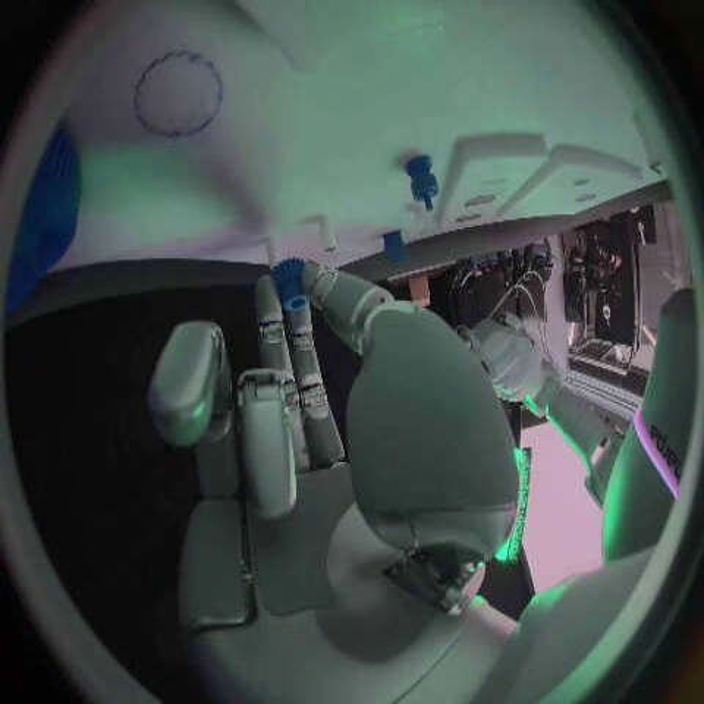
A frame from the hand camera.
Let me know the depth of the spot at <336, 181>. (Unit: m) About 0.088m
Let me know the depth of the spot at <373, 201>. (Unit: m) About 0.118m
Let me know the depth of the spot at <323, 185>. (Unit: m) About 0.089m
Let me know the depth of the spot at <383, 188>. (Unit: m) About 0.103m
Let me know the depth of the spot at <301, 220>. (Unit: m) About 0.119m
